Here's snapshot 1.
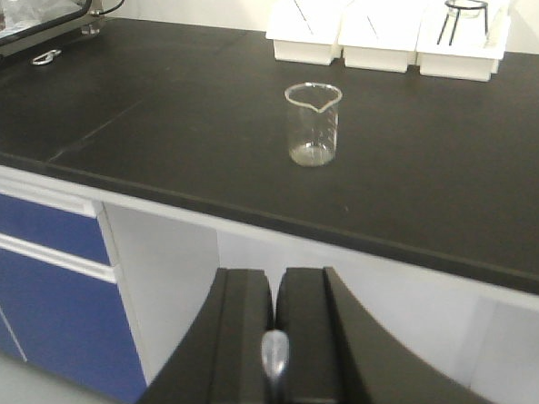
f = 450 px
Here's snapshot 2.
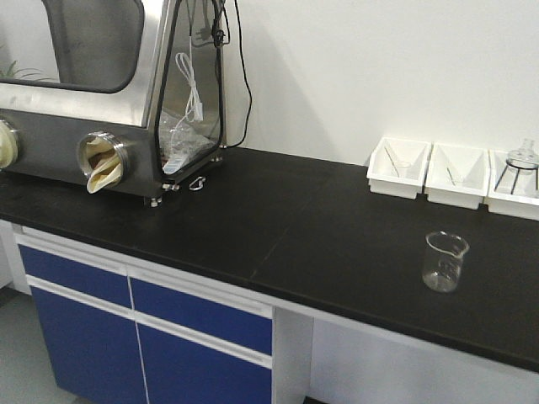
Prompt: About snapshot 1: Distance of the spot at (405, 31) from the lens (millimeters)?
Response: 884mm

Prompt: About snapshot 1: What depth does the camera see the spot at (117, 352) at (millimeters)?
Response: 953mm

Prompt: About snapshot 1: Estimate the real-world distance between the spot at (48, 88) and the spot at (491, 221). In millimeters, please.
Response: 828mm

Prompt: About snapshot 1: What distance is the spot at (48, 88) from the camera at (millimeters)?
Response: 893mm

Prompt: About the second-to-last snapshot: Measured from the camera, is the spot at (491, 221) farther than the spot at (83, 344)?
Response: No

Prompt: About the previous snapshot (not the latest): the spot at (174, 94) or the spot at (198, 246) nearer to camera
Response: The spot at (174, 94)

